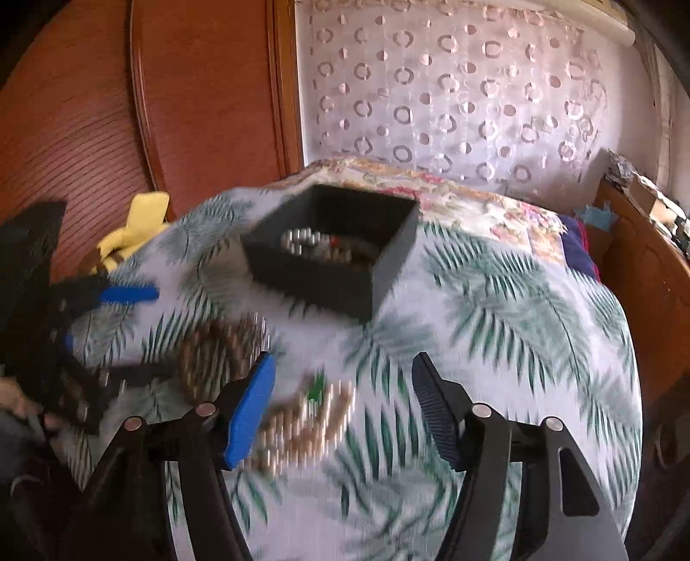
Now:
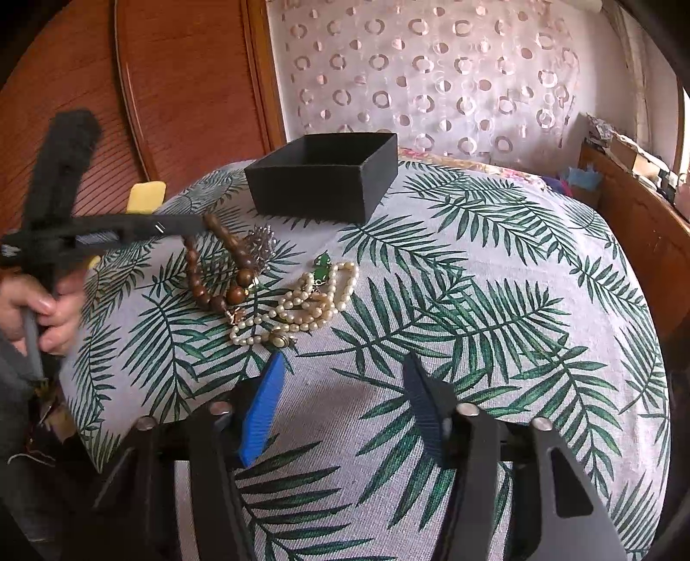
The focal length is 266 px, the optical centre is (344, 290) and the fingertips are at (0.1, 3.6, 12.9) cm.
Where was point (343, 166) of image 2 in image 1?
[354, 263]
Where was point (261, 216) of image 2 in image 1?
[258, 287]
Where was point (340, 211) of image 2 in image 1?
[345, 307]
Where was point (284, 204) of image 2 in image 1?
[283, 284]
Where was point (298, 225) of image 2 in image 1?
[297, 312]
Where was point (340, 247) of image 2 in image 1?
[339, 359]
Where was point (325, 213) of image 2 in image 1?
[328, 304]
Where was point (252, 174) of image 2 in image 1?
[251, 250]
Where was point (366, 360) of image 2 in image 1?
[350, 506]
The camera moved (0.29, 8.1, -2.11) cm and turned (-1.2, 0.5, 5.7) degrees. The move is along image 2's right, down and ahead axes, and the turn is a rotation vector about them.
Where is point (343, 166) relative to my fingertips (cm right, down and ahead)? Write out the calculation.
Match in image 1: (354, 263)
Lens distortion: too large to triangulate
Estimated depth ~ 19.7 cm
Right of the camera ~ 0.0 cm
Down from the camera ~ -10.0 cm
Offset = (right, down, depth) - fingertips = (0.0, -10.0, 19.7) - (0.1, 3.6, 12.9) = (-0.1, -13.6, 6.8) cm
Would closing now pinch that exact spot? no
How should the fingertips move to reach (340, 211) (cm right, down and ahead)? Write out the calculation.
Match in image 1: (345, 307)
Lens distortion: small
Corrected for the turn = (345, 307) rotated by (1.2, -0.5, -5.7) degrees = (344, 301)
Disparity in y = 301 - 211 = 90 px
Pixels from centre = 301 - 290 = 11 px
Depth = (focal length * move down - pixels from centre * move ahead) / disparity = (266 * 8.1 - 11 * (-2.11)) / 90 = (2154.6 - (-23.21)) / 90 = 2177.81 / 90 = 24.2 cm
Right of the camera ~ -0.3 cm
Down from the camera ~ -7.4 cm
Offset = (right, down, depth) - fingertips = (-0.3, -7.4, 24.2) - (0.1, 3.6, 12.9) = (-0.4, -11.0, 11.3) cm
Would closing now pinch that exact spot? no
